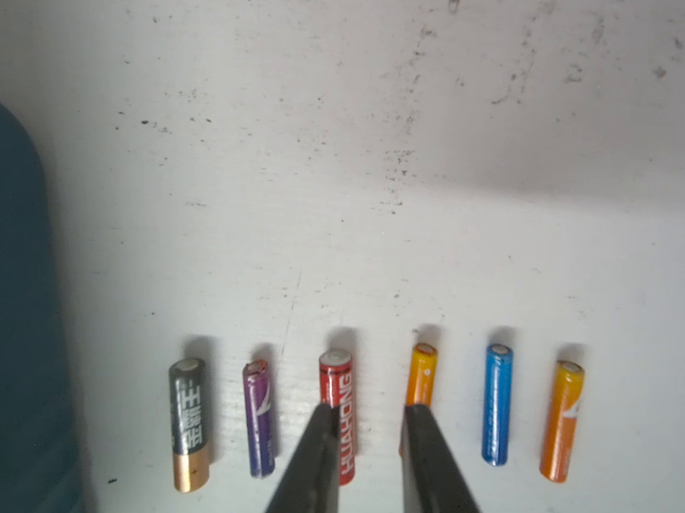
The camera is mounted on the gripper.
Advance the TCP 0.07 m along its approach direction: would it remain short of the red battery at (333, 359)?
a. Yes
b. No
b
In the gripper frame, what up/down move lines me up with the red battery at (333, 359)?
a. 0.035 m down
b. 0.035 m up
a
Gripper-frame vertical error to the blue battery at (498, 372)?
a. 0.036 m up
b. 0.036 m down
b
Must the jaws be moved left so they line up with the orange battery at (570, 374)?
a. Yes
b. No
b
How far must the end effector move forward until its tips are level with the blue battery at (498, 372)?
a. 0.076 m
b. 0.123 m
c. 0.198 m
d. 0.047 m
d
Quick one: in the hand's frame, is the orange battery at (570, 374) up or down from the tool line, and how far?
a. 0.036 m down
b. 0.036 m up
a
